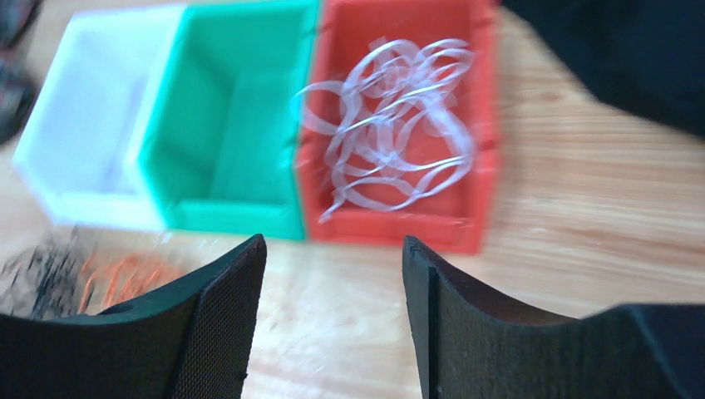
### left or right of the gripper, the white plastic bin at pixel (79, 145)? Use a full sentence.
With respect to the fingers, the white plastic bin at pixel (79, 145) is located on the left.

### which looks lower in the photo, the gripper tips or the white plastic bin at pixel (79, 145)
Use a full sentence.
The gripper tips are lower in the photo.

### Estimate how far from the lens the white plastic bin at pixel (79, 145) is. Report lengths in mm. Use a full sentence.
Along the camera's viewing axis, the white plastic bin at pixel (79, 145) is 325 millimeters out.

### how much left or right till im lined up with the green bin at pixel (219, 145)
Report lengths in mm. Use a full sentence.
The sideways correction needed to align the end effector with the green bin at pixel (219, 145) is 117 millimeters to the left.

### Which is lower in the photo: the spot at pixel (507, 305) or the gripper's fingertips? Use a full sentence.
In the photo, the spot at pixel (507, 305) appears lower than the gripper's fingertips.

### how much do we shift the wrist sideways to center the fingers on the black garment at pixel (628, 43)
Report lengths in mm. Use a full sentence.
The lateral offset of the black garment at pixel (628, 43) from the gripper fingertips is 194 millimeters to the right.

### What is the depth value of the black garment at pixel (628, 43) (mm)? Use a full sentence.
The black garment at pixel (628, 43) lies at roughly 239 millimeters from the camera.

